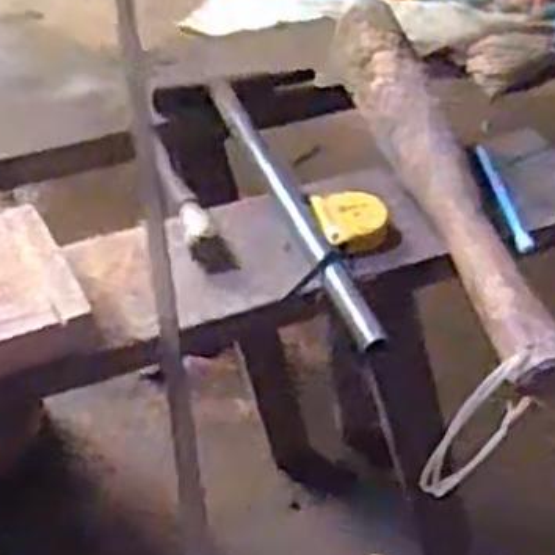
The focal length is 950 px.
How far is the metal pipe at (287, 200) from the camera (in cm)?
79.8
